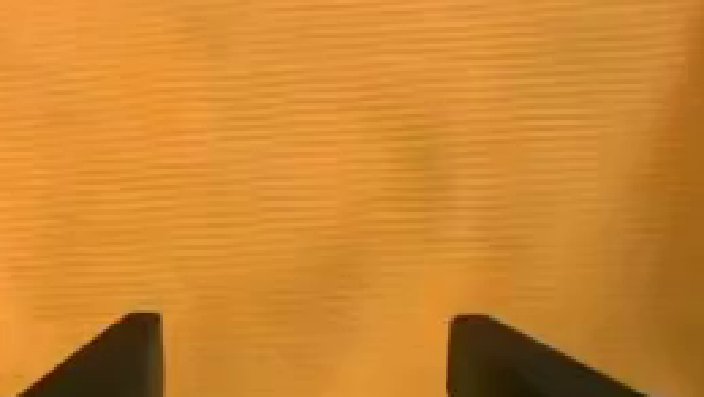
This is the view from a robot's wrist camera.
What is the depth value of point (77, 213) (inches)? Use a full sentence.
From where the picture was taken, point (77, 213) is about 7 in away.
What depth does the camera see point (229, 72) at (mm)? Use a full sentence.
The camera is separated from point (229, 72) by 183 mm.
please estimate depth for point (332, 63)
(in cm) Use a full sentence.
From where the picture was taken, point (332, 63) is about 18 cm away.
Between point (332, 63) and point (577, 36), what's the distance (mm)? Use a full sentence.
distance from point (332, 63) to point (577, 36) is roughly 50 mm
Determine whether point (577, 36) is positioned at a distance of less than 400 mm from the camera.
Yes
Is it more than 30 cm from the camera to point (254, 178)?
No
